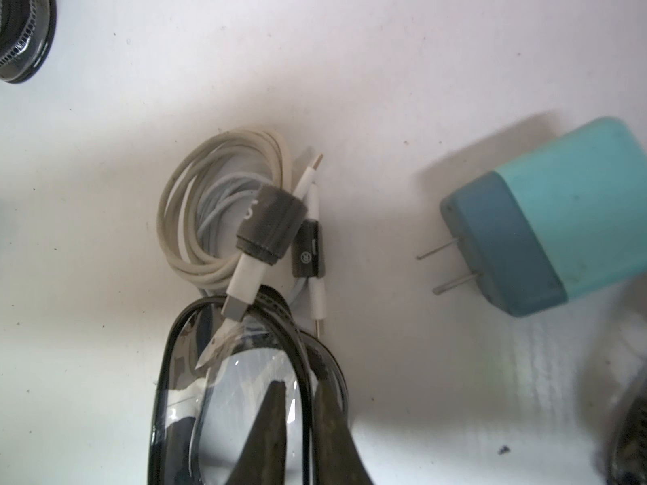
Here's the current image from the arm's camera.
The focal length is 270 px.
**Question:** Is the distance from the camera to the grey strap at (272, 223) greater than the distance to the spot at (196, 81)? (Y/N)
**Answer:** N

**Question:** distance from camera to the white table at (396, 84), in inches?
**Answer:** 4.4 in

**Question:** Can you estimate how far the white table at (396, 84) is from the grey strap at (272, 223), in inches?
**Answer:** 2.9 in

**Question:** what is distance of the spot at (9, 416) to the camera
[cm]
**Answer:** 17.3 cm

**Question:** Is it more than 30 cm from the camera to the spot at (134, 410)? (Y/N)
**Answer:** N

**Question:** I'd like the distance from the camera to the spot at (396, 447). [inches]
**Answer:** 4.5 in

